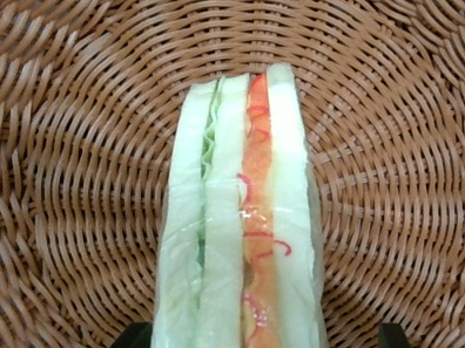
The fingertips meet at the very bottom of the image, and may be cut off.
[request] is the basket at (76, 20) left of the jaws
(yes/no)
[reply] Yes.
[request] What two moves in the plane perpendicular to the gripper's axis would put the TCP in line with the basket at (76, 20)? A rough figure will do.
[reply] 9 cm to the left / 12 cm up.
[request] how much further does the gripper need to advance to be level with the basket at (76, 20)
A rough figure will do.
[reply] Roughly 6 cm.
